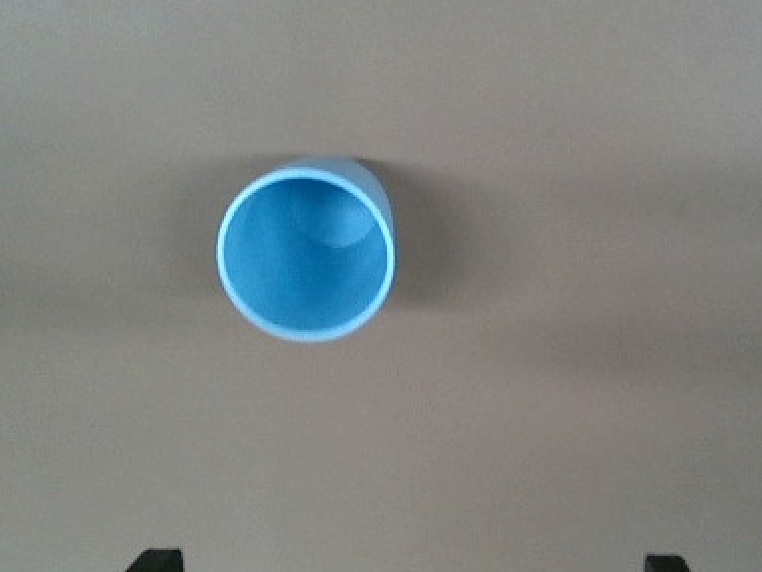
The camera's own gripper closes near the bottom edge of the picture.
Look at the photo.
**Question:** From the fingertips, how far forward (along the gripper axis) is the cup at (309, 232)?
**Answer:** 293 mm.

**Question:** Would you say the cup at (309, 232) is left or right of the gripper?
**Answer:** Left.

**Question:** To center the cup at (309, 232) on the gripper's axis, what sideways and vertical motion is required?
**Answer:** 80 mm left / 58 mm up.

